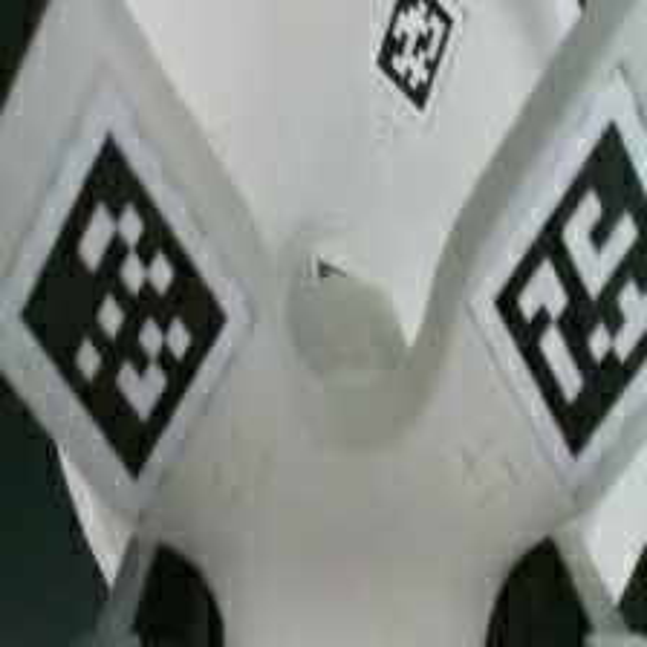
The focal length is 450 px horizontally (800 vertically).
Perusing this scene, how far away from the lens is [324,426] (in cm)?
6.7

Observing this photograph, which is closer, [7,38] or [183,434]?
[183,434]

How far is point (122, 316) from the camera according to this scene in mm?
60

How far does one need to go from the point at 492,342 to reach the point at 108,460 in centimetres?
5.4

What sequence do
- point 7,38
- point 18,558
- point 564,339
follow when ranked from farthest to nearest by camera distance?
1. point 18,558
2. point 7,38
3. point 564,339

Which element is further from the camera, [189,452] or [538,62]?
[538,62]

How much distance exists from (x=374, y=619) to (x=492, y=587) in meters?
0.019

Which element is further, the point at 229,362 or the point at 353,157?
the point at 353,157

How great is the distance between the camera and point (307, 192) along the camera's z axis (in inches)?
6.69

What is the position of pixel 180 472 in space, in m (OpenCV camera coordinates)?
(-0.021, 0.012, 0.065)

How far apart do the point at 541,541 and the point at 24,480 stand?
198 millimetres

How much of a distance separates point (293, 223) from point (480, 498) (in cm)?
11.6

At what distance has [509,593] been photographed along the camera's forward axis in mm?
70

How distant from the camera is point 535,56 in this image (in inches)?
6.37

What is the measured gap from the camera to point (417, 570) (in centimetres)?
7.0

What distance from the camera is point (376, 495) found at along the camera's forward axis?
67 millimetres

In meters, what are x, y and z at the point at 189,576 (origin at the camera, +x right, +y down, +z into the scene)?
(-0.021, 0.022, 0.069)

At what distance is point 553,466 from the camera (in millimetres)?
65

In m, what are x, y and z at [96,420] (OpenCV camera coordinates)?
(-0.032, 0.008, 0.063)

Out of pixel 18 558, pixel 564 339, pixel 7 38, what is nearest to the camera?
pixel 564 339

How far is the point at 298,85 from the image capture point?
0.536ft

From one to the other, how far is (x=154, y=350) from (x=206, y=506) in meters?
0.015

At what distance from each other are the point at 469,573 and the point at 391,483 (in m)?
0.015
